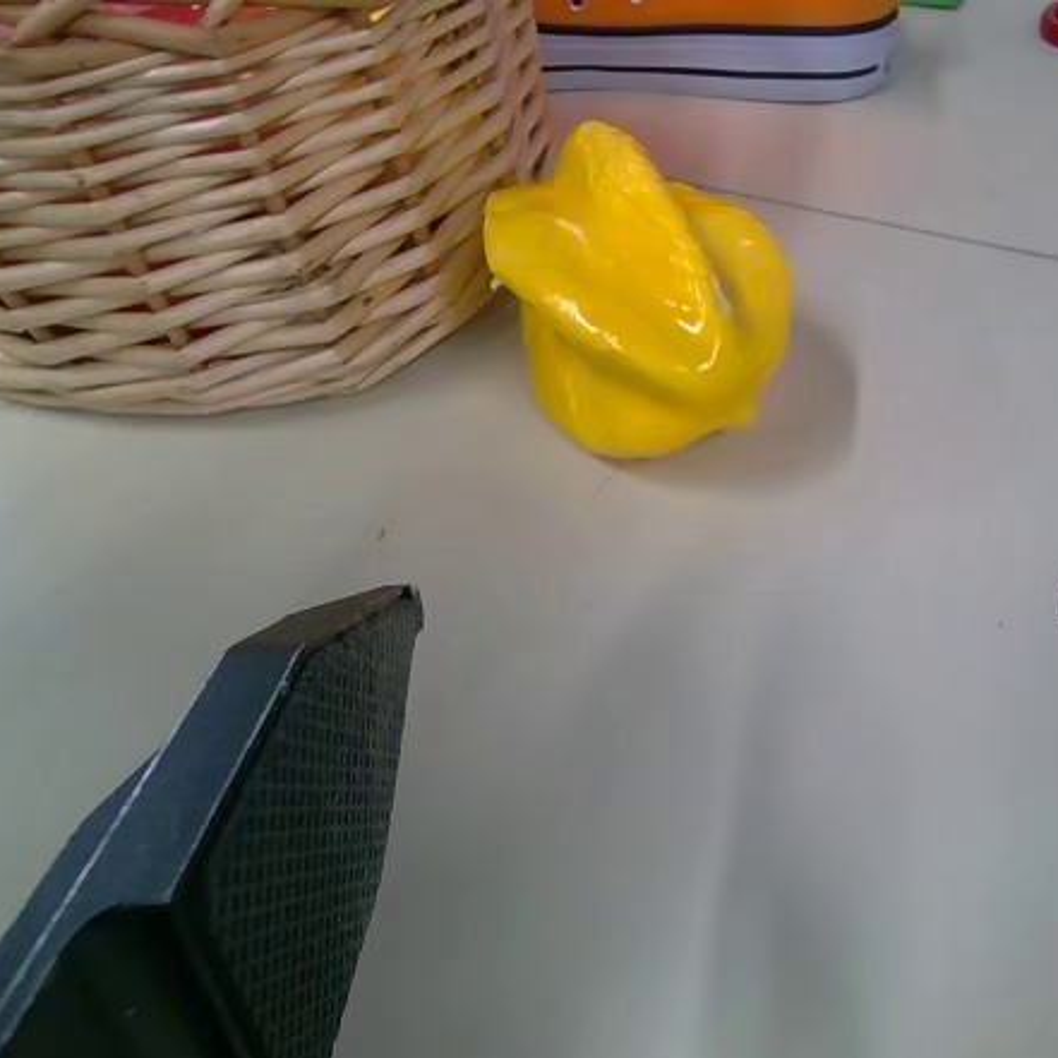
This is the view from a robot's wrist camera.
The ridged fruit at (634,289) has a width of 63 mm.
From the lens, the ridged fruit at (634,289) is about 205 mm away.
